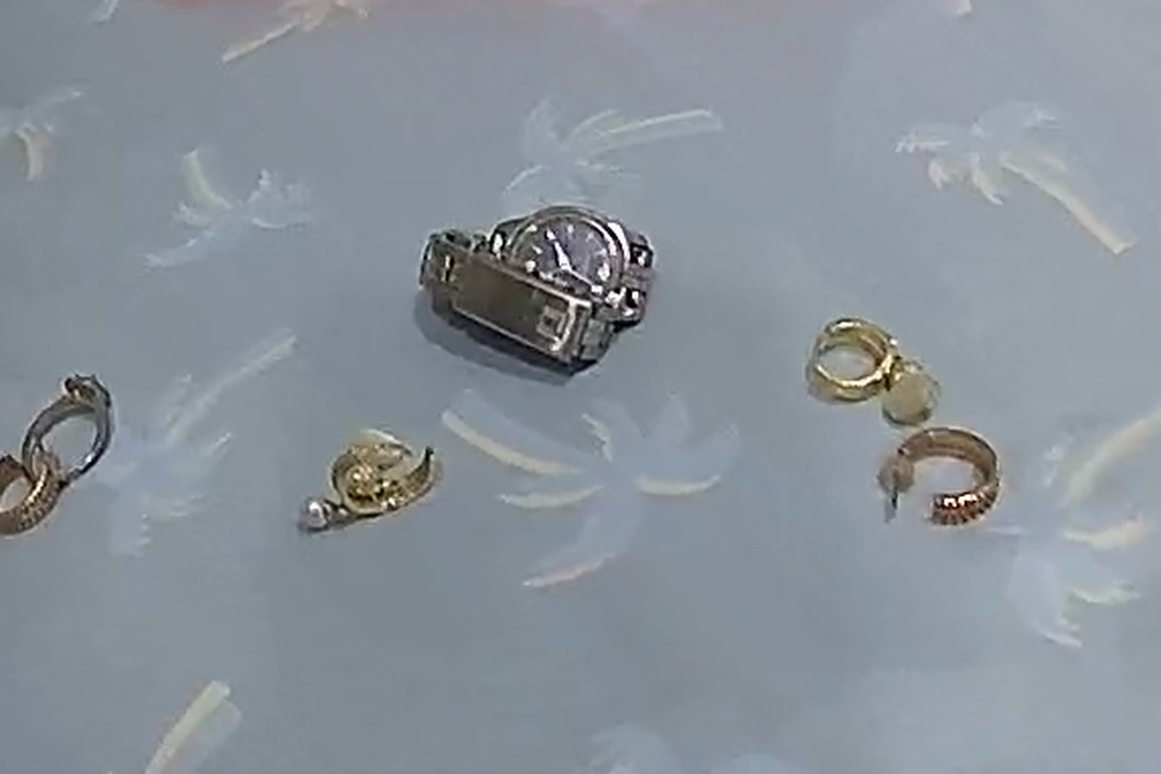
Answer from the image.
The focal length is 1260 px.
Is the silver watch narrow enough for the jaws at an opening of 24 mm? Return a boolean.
false
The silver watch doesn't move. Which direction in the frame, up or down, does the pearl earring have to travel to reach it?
up
